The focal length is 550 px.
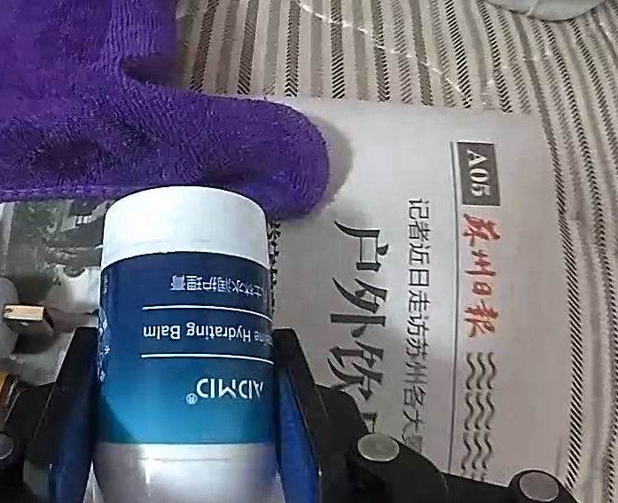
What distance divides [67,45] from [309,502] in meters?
0.170

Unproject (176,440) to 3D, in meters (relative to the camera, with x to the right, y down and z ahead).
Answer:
(-0.021, 0.031, 0.084)

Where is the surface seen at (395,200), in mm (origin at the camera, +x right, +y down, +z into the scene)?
(26, -15, 159)

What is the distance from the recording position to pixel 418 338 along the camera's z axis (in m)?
0.149

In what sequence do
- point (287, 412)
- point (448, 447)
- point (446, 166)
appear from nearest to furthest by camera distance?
point (287, 412) < point (448, 447) < point (446, 166)

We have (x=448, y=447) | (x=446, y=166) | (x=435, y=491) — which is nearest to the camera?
(x=435, y=491)

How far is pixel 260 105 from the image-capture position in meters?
0.140

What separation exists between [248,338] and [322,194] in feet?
0.223

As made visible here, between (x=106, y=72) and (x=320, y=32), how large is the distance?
0.092 m

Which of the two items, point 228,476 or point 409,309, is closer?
point 228,476

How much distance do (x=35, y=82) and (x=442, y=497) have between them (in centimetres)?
17.5

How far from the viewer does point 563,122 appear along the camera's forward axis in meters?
0.186

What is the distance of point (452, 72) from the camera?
0.189m

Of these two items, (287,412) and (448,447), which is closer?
(287,412)

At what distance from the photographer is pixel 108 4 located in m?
0.179

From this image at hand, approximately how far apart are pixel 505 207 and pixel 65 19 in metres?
0.167

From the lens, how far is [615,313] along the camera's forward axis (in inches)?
6.40

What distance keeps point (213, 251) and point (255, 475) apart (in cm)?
4.1

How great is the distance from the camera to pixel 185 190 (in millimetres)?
102

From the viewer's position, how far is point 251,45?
0.607 ft

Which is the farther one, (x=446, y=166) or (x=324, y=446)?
(x=446, y=166)

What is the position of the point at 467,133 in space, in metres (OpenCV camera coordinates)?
(0.051, -0.035, 0.164)

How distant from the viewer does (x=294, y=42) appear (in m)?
0.187
